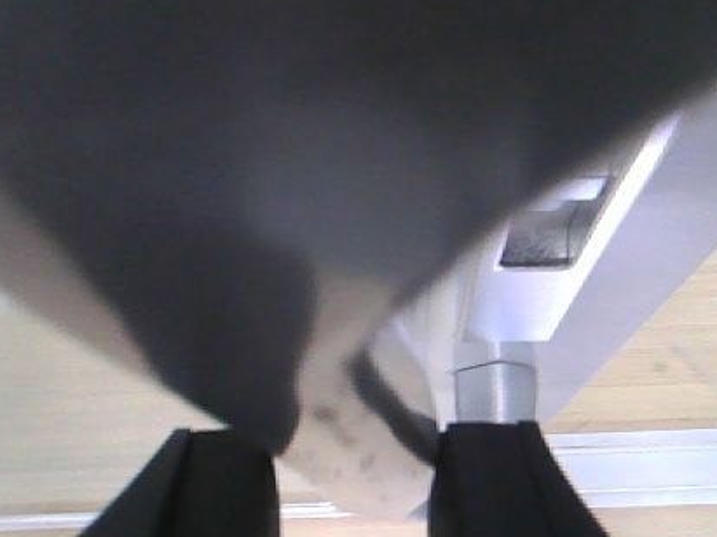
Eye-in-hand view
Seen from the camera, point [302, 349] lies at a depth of 9 cm.
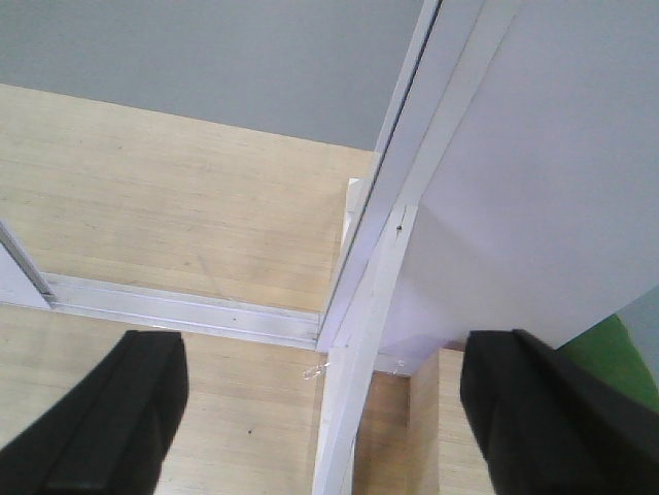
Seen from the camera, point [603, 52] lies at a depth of 44 cm.
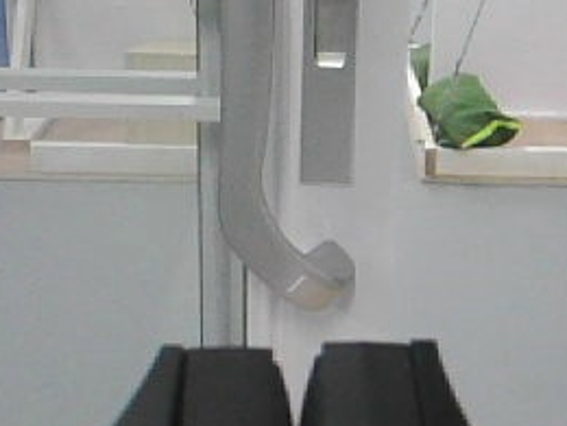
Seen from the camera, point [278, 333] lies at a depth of 58 cm.
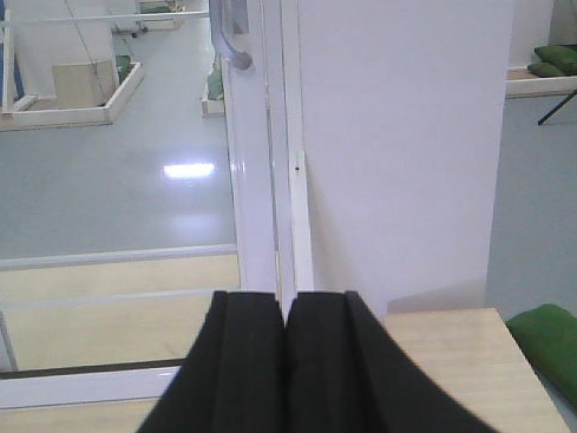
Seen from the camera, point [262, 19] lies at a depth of 100 cm.
